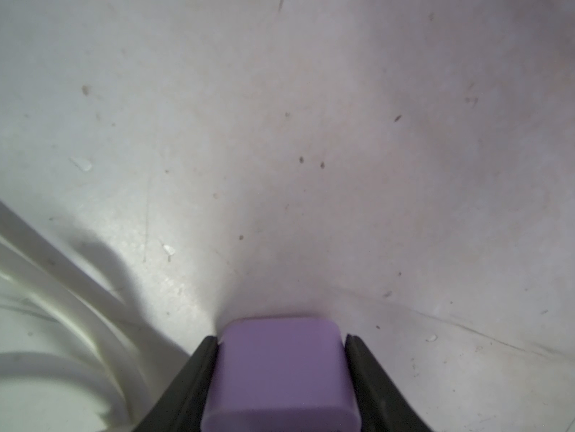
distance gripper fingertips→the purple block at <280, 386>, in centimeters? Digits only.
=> 2.0
